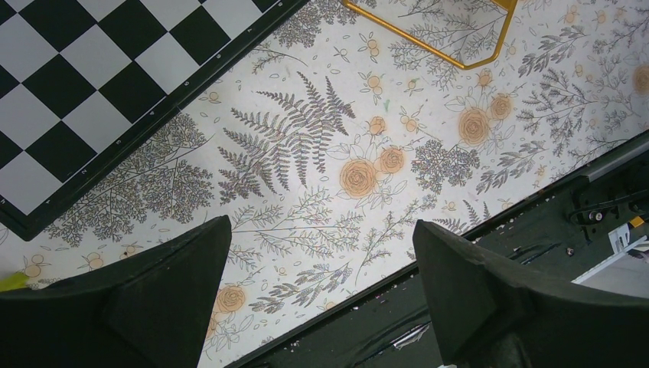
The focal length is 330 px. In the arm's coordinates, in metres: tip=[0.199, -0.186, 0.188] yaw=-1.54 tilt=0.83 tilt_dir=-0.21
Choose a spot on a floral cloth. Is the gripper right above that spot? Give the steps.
Floral cloth: at (321, 153)
Where the gripper would land: (277, 193)
Error right in the picture: about 0.045 m
Error up in the picture: about 0.039 m
Picture right, in the arm's axes = (cos(yaw), sin(yaw)) = (cos(-1.54), sin(-1.54)) = (0.031, -1.000)
Picture up, in the arm's axes = (-sin(yaw), cos(yaw)) = (1.000, 0.031)
Move = error right * picture right + error up * picture up = 0.045 * (0.031, -1.000) + 0.039 * (1.000, 0.031) = (0.040, -0.044) m
Target = tip + move = (0.199, -0.186) + (0.040, -0.044) = (0.239, -0.230) m
Distance to move = sqrt(0.040^2 + (-0.044)^2) = 0.059 m
Lined up (within 0.02 m)? 0.059 >= 0.02, so no
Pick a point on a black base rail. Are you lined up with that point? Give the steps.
Black base rail: at (536, 230)
Where the gripper would land: (277, 193)
Error right in the picture: about 0.316 m
Error up in the picture: about -0.052 m
Picture right, in the arm's axes = (cos(yaw), sin(yaw)) = (cos(-1.54), sin(-1.54)) = (0.031, -1.000)
Picture up, in the arm's axes = (-sin(yaw), cos(yaw)) = (1.000, 0.031)
Move = error right * picture right + error up * picture up = 0.316 * (0.031, -1.000) + (-0.052) * (1.000, 0.031) = (-0.042, -0.318) m
Target = tip + move = (0.199, -0.186) + (-0.042, -0.318) = (0.157, -0.504) m
Distance to move = sqrt((-0.042)^2 + (-0.318)^2) = 0.321 m
Lined up (within 0.02 m)? 0.321 >= 0.02, so no
